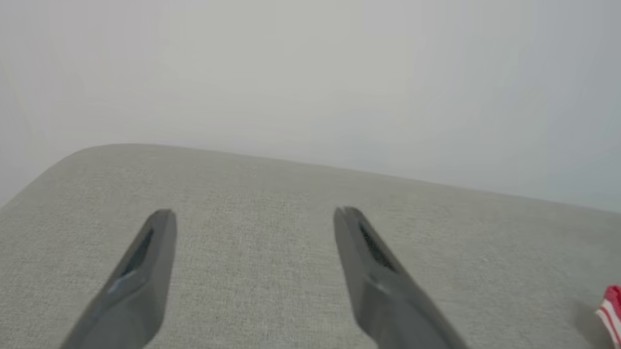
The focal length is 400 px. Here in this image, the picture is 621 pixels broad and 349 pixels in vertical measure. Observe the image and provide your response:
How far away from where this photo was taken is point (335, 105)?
1.947ft

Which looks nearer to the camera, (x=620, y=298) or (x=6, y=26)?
(x=620, y=298)

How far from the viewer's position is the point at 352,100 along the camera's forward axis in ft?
1.945

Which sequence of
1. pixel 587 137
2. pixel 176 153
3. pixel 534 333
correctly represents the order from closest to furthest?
pixel 534 333, pixel 176 153, pixel 587 137

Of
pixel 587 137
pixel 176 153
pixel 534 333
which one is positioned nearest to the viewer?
pixel 534 333

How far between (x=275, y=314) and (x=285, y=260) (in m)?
0.054

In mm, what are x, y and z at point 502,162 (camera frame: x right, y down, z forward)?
(300, -20, 671)

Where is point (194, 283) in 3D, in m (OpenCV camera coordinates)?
(-0.084, 0.079, 0.284)

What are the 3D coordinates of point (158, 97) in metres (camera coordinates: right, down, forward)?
(-0.223, -0.114, 0.561)

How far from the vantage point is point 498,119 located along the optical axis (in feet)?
2.083

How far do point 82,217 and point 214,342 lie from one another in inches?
6.91

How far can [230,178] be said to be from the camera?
16.61 inches

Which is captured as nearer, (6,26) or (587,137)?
(6,26)

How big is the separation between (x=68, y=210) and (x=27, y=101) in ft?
1.069

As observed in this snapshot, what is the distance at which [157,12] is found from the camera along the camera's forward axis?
1.659 ft

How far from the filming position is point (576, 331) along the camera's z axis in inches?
11.72

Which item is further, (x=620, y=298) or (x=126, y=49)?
(x=126, y=49)

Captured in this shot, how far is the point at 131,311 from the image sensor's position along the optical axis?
0.074m

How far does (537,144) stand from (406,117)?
218 mm

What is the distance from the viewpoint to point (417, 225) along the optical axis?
15.01 inches

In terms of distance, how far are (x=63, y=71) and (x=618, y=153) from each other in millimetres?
862

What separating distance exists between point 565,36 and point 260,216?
50.4 centimetres

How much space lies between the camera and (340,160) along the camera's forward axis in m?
0.637
